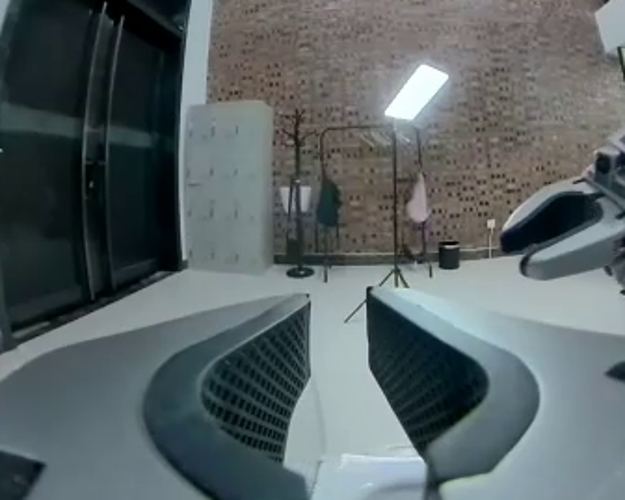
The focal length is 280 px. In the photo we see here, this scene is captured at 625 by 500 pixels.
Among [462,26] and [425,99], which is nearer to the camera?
[425,99]

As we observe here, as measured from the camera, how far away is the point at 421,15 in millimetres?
2290

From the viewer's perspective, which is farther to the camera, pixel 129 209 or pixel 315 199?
pixel 315 199

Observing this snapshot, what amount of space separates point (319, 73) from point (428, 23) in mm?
1457

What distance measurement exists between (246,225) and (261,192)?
379 mm

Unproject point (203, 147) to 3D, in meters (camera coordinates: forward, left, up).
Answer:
(2.778, 1.187, 1.030)

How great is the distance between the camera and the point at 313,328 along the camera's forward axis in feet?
6.460

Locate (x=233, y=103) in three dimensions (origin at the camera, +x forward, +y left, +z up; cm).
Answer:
(259.7, 86.2, 147.5)

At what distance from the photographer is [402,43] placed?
2.434m

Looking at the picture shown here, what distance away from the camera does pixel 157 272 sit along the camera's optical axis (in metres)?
2.936

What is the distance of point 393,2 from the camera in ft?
7.557

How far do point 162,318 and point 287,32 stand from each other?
10.551ft

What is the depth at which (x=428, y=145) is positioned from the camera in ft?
8.893

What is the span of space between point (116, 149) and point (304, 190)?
1.848 m

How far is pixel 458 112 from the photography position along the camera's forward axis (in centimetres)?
254.3

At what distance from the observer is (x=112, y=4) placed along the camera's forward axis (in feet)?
5.017

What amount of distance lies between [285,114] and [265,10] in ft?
4.764

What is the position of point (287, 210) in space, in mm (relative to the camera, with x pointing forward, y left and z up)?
(2893, 261, 392)

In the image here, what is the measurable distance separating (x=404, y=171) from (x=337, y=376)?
217.5 centimetres

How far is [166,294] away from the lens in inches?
98.21

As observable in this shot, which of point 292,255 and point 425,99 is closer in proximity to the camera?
point 425,99
